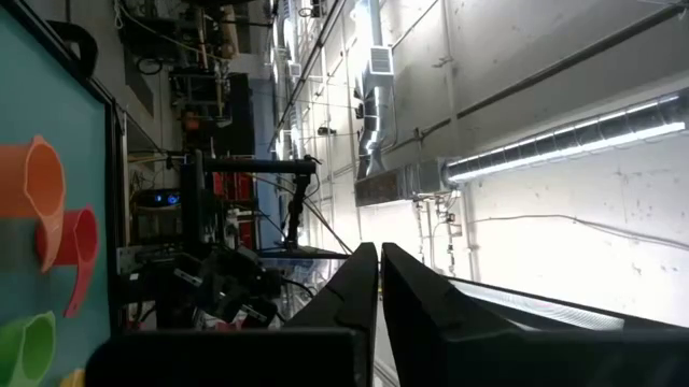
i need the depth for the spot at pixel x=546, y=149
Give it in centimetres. It's roughly 203.9 cm from the lens.
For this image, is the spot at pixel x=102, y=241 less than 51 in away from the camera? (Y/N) Y.
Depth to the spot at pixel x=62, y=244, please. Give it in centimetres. That's 42.2 cm.
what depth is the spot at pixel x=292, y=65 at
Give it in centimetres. Maybe 533.3 cm.
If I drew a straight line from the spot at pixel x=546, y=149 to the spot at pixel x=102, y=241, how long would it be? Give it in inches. Somewhere around 85.6 in.
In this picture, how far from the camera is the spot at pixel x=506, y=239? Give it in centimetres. Around 264.3 cm.
